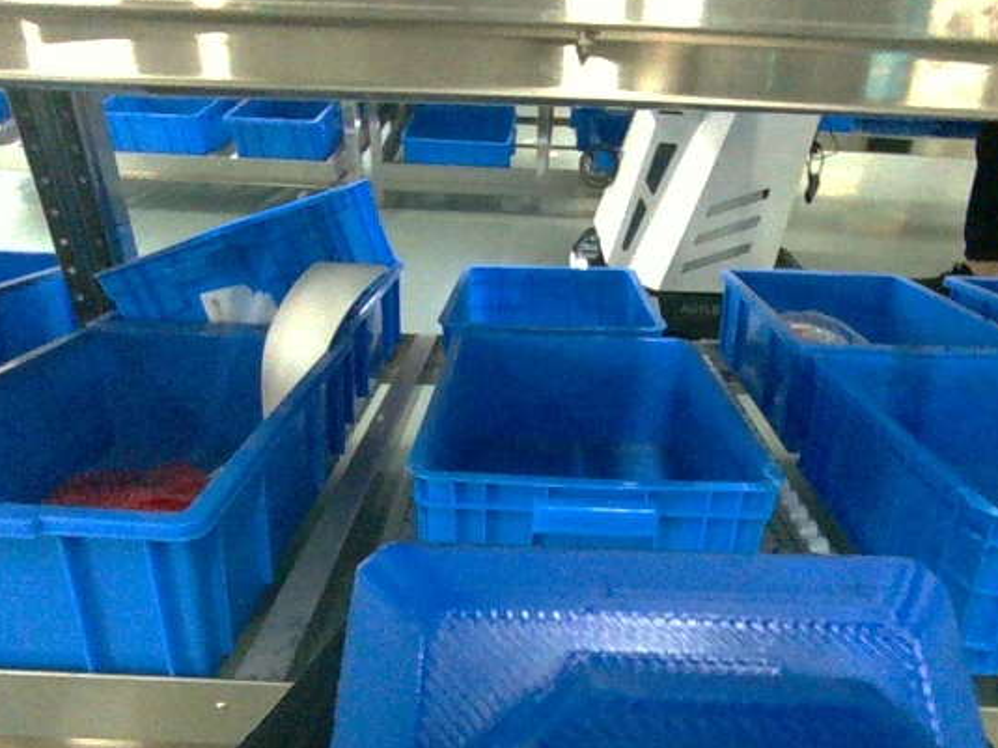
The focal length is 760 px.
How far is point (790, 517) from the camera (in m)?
0.920
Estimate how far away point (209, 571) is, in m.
0.591
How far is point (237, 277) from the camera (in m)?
1.006
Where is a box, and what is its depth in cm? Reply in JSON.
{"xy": [620, 435], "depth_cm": 105.5}
